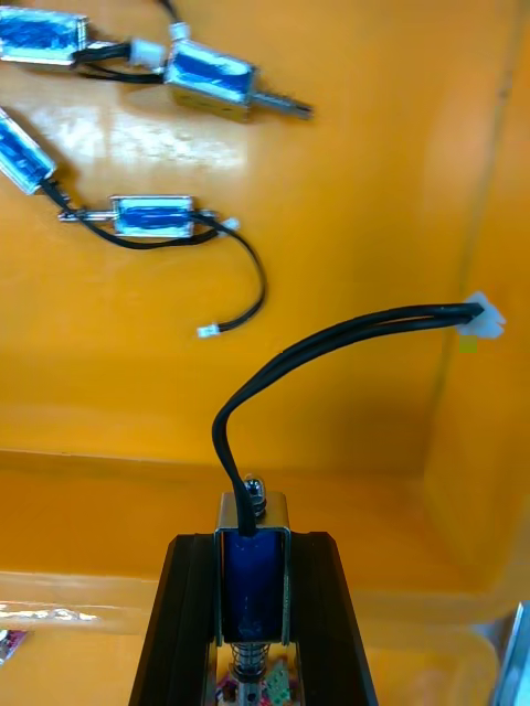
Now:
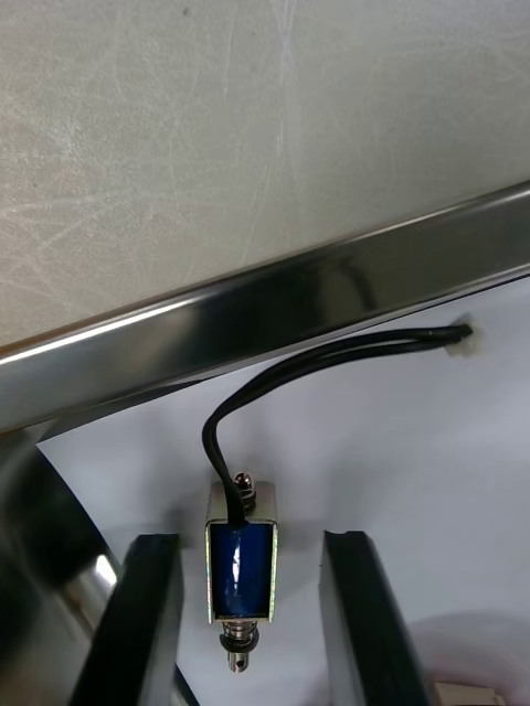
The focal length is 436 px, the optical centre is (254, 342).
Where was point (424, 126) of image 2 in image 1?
out of view
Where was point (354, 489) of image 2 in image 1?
out of view
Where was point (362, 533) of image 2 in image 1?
on the gripper
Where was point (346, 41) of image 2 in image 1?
out of view
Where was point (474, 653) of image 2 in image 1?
out of view
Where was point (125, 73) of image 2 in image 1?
out of view
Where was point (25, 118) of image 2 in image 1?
out of view
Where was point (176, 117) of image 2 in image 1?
out of view
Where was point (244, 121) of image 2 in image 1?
out of view
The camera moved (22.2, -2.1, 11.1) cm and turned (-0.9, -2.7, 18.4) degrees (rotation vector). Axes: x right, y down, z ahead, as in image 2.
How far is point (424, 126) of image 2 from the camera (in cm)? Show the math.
Match in image 1: out of view, so can't triangulate
Depth by eye ≈ 8.1 cm
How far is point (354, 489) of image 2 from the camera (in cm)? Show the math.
Match in image 1: out of view, so can't triangulate
Depth by eye ≈ 10.5 cm
